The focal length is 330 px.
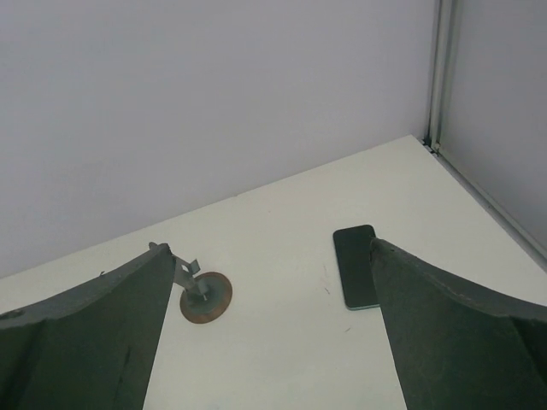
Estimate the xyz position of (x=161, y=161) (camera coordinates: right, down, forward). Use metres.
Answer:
(-0.215, -0.090, 0.630)

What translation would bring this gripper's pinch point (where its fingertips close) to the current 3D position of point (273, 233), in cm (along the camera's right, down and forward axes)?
(0.0, 2.8, 47.7)

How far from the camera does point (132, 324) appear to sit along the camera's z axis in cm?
10.6

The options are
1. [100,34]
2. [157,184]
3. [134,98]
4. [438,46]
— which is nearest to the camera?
[100,34]

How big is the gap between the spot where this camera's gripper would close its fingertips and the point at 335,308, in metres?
0.384

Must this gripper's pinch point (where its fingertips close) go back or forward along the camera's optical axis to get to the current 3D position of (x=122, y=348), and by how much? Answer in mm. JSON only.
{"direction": "back", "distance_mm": 50}

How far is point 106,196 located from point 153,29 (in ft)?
1.096

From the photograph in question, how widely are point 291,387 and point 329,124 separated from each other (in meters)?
0.465

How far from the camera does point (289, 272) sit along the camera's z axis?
0.561m

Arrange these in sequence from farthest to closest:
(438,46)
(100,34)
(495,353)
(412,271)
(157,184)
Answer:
(157,184) > (438,46) > (100,34) > (412,271) > (495,353)

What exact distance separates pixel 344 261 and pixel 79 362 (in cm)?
49.2

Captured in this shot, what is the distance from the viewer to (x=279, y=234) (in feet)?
2.039

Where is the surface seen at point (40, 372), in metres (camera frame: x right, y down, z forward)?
(-0.047, 0.033, 0.066)

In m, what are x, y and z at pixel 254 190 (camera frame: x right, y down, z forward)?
(-0.044, -0.042, 0.722)

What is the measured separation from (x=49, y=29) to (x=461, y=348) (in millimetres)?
589

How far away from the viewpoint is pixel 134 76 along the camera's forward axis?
519 mm

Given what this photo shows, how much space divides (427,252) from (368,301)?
4.99 inches

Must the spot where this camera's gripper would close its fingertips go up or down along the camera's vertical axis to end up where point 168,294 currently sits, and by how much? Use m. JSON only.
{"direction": "down", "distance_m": 0.019}

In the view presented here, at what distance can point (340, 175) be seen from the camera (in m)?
0.685

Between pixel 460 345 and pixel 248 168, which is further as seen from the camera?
pixel 248 168

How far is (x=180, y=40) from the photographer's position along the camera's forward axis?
49.9 cm

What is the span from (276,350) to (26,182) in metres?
0.533

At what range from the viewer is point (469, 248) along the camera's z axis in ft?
1.661

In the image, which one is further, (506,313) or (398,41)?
(398,41)

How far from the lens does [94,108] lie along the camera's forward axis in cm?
53.7

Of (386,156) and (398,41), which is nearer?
(398,41)

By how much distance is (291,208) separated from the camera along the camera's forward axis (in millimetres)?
657
